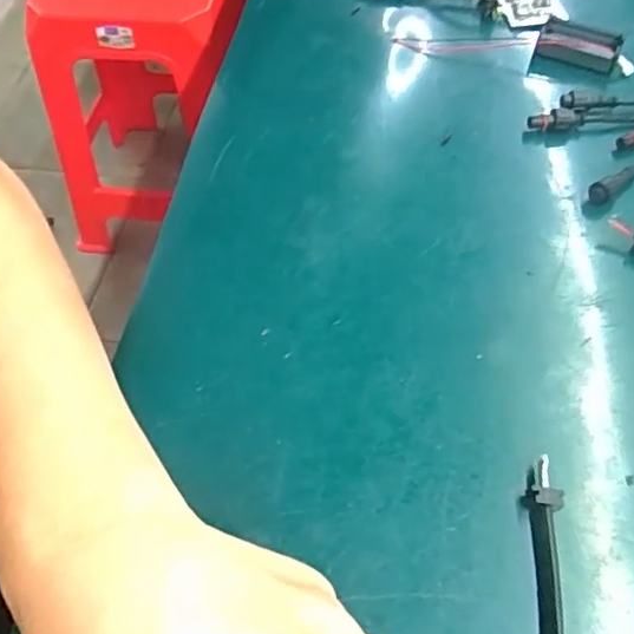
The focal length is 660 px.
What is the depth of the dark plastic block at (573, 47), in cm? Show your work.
Opposite edges: (538, 35), (619, 57)
Real size ≈ 5.6 cm
Size in the image = sqrt((619 - 538)^2 + (57 - 35)^2) = 84 px
Distance from the camera = focal length * real size / size in the image = 660 * 5.6 / 84 = 44.0 cm
